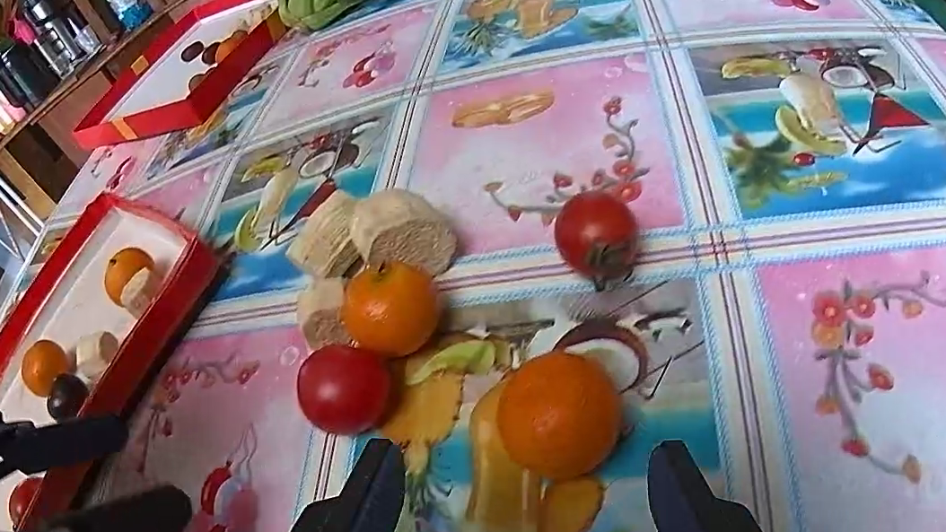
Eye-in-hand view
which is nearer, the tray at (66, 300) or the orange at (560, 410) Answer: The orange.
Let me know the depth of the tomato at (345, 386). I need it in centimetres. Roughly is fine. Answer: Around 17 cm.
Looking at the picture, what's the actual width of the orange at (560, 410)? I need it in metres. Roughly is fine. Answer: Around 0.03 m.
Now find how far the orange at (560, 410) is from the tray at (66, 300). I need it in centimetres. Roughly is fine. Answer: Around 39 cm.
